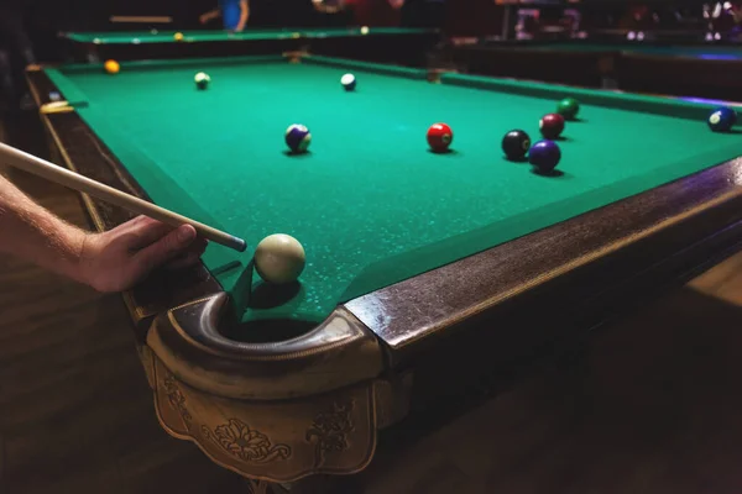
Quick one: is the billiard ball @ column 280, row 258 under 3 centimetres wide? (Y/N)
N.
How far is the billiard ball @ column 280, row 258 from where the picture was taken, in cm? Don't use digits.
Eighty-six centimetres.
